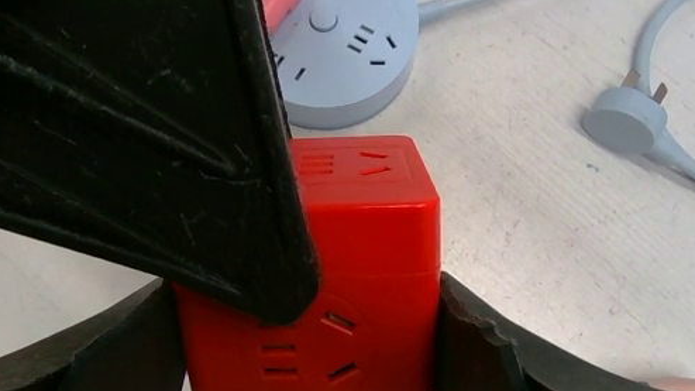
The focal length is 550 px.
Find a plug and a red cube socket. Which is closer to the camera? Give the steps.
Plug: pixel (626, 117), depth ≈ 27.2 cm
Red cube socket: pixel (351, 367), depth ≈ 12.6 cm
Compare the depths: 12.6 < 27.2
Closer to the camera: red cube socket
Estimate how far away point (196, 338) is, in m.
0.123
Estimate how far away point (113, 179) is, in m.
0.093
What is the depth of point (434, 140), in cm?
30.4
